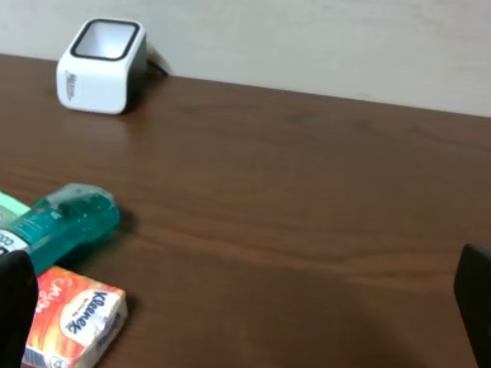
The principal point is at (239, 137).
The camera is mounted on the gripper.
Give me the position of the orange packet, taking the gripper's closed fingertip point as the reference, in cm along the camera axes (x right, y down, z forward).
[-9.3, 6.7, 14.7]
the fingertips are the origin. camera axes are x right, y down, z forward. where is the bottle, in cm?
[-11.8, 2.1, 19.6]
